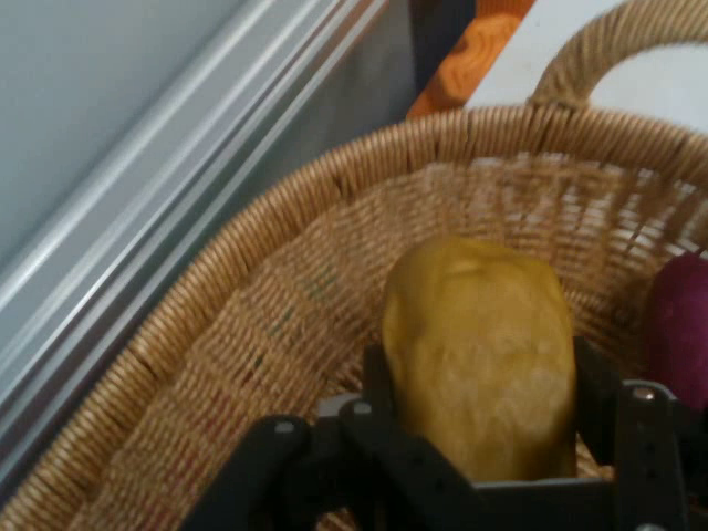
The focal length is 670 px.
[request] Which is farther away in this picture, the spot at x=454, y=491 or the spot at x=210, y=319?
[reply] The spot at x=210, y=319
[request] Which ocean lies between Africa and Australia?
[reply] The Indian Ocean
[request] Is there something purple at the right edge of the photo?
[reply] Yes, a purple object is partly visible at the right edge.
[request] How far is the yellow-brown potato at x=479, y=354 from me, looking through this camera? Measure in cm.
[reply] 15.6 centimetres
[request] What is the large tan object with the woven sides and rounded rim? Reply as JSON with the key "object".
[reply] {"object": "basket"}
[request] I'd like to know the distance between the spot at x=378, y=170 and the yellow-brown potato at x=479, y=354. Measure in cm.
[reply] 15.9 centimetres
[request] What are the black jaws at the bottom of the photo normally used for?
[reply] Gripping and picking up objects
